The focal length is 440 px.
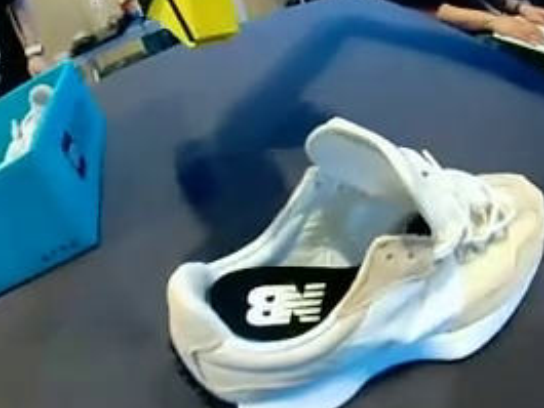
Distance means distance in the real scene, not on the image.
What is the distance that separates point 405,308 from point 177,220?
0.951 ft

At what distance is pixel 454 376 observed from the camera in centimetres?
25.4

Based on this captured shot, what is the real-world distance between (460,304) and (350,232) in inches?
3.31

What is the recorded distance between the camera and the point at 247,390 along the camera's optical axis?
0.223 meters

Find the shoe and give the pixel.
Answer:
(354,273)

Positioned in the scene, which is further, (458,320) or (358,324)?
(458,320)

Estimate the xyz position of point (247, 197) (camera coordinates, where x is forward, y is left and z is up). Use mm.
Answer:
(452, 25, 7)

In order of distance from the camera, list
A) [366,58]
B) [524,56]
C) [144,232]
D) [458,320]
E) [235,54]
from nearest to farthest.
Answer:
[458,320] → [144,232] → [366,58] → [235,54] → [524,56]

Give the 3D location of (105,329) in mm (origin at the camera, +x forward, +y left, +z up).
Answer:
(363, 152, -109)

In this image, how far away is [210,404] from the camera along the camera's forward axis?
0.253 m

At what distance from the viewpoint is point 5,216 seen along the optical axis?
15.67 inches

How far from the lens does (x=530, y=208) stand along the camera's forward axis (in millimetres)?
271

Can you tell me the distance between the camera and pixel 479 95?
0.510 metres

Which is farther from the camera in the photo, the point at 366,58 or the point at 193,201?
the point at 366,58

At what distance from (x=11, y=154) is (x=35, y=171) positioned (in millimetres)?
192

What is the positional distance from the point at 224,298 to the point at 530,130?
40.6 cm

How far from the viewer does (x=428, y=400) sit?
246 mm

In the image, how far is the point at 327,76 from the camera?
63.5 centimetres
